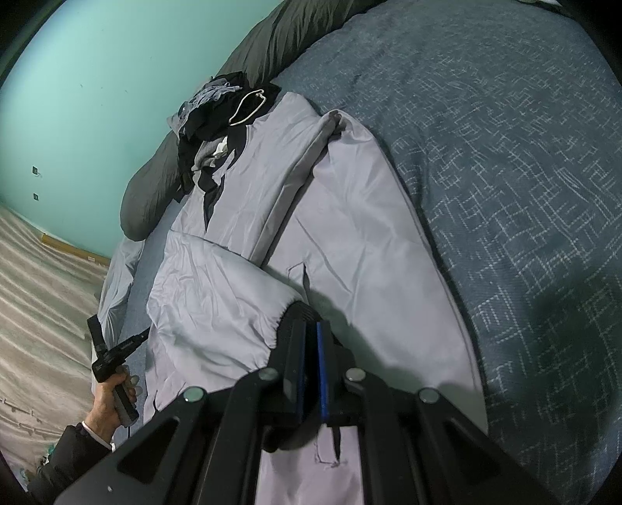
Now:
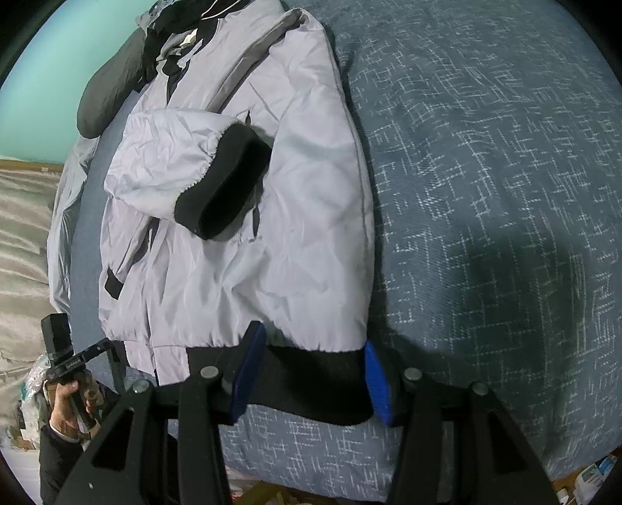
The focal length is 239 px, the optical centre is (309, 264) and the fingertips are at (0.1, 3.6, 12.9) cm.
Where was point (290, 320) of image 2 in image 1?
out of view
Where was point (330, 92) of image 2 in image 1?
[419, 254]
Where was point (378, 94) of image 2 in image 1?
[471, 241]
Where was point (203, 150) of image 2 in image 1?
[257, 334]
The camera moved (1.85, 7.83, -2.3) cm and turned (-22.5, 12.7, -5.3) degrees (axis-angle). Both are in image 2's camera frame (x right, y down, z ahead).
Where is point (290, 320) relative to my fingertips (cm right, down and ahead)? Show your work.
In image 1: out of view, so can't triangulate
Depth ≈ 12.5 cm
Right of the camera = (x − centre x) × depth ÷ focal length = (290 − 309) × 12.5 ÷ 239 = -1.0 cm
Down from the camera = (y − centre y) × depth ÷ focal length = (320 − 264) × 12.5 ÷ 239 = 2.9 cm
From the fingertips = (right, down, depth) − fingertips = (-1.0, 2.9, 12.5) − (0.1, 3.6, 12.9) = (-1.1, -0.7, -0.4) cm
If I closed now, would that point be between the fingertips? yes
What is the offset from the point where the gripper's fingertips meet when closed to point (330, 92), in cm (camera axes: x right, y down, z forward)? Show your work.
In image 1: (419, 254)
Lens distortion: too large to triangulate
Depth ≈ 14.2 cm
Right of the camera ≈ 1.5 cm
Down from the camera ≈ -12.6 cm
From the fingertips = (right, down, depth) − fingertips = (1.5, -12.6, 14.2) − (0.1, 3.6, 12.9) = (1.4, -16.2, 1.3) cm
If I closed now, would that point be between the fingertips? no
